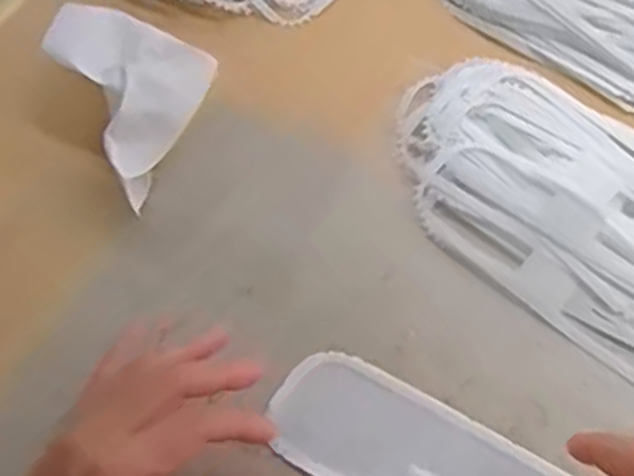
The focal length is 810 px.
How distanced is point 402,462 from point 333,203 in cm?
15.8

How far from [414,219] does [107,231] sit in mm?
182

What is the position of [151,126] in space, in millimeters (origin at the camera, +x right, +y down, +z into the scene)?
(-100, -68, 490)

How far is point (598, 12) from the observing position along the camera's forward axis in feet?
1.74

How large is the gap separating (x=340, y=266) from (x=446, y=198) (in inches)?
3.03

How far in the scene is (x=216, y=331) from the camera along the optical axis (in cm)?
43.0

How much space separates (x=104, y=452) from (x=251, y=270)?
150mm

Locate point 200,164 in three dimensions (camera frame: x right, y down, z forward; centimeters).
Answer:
(-7.2, -4.6, 50.1)

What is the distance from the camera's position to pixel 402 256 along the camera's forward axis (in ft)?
1.58

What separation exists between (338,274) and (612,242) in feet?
0.53

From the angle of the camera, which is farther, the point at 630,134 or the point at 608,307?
the point at 630,134

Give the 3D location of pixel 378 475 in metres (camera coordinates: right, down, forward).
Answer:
(0.032, 0.122, 0.428)

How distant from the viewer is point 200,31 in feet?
1.84

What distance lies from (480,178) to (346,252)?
9.3 centimetres

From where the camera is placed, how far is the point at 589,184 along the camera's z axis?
0.48 meters

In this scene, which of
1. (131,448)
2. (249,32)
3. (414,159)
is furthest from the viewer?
(249,32)

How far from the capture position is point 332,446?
17.10 inches

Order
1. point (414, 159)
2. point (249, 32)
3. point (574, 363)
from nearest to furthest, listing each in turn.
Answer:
point (574, 363)
point (414, 159)
point (249, 32)

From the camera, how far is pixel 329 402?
0.44 m

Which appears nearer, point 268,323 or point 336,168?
point 268,323

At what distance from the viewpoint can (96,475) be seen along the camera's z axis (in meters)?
0.35

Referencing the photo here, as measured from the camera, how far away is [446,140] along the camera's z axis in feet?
1.63

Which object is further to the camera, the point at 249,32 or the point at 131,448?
the point at 249,32
